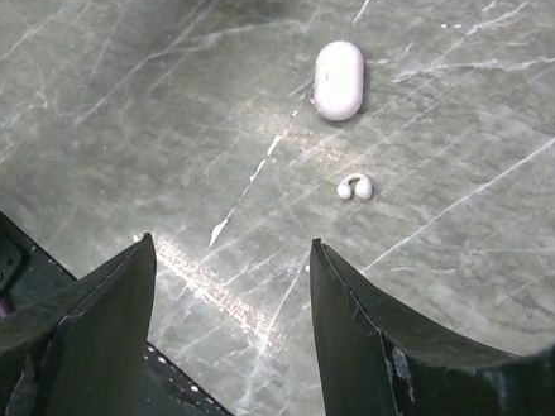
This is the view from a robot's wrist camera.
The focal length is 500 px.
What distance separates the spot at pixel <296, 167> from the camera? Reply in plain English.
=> Depth: 0.424 m.
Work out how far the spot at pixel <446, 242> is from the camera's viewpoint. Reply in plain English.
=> About 0.385 m from the camera.
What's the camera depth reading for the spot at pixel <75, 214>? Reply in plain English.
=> It's about 0.475 m away.
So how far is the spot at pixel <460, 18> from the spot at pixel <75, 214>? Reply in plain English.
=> Somewhere around 0.389 m.
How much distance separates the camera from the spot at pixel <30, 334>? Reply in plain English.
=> 0.077 m or so.
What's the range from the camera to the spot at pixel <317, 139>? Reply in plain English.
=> Somewhere near 0.423 m.
